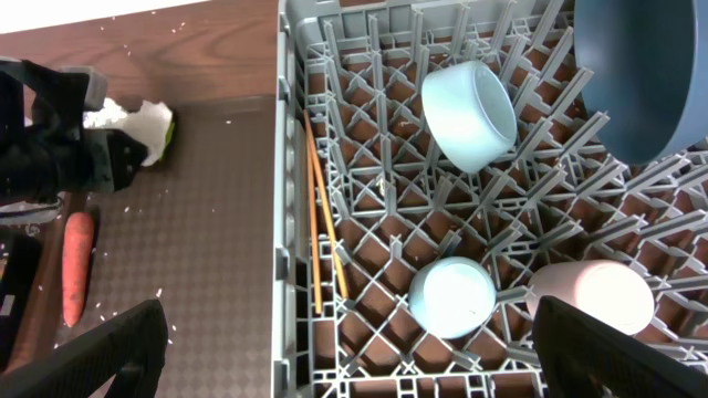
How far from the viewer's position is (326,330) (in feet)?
1.266

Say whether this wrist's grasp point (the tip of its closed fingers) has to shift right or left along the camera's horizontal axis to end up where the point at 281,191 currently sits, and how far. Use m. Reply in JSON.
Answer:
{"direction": "left", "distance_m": 0.066}

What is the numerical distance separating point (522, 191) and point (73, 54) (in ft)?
2.311

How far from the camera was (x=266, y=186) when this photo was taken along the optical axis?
455mm

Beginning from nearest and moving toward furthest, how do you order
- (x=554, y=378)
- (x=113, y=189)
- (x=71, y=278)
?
(x=554, y=378) → (x=113, y=189) → (x=71, y=278)

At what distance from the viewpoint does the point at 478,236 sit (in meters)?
0.390

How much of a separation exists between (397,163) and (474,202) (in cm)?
10.1

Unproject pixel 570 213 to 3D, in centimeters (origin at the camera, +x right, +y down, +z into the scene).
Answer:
(24.2, 1.9, 39.2)

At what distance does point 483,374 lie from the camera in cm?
34.7

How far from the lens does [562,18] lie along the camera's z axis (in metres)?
0.460

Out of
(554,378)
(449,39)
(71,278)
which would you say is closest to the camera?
(554,378)

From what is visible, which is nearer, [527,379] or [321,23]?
[527,379]

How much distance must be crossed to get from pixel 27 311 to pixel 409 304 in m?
0.463

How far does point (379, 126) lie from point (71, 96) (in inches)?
12.83

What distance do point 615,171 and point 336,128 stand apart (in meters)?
0.291

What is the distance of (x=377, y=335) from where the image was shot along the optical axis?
37.3 centimetres

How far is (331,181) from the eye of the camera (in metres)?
0.434

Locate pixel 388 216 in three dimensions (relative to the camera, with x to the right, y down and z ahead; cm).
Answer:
(4.4, 2.2, 41.7)

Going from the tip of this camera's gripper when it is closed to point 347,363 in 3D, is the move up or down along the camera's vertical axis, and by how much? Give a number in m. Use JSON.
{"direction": "down", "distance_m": 0.135}

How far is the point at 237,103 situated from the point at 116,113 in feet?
0.527

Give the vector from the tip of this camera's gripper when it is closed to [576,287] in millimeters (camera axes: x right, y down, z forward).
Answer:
(177, 36, 183)

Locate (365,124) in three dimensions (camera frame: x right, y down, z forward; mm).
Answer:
(19, -93, 462)

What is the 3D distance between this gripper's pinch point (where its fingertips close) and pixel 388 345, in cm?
30.8

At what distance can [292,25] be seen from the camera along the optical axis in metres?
0.448

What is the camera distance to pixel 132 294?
42.7 cm

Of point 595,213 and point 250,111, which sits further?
point 250,111
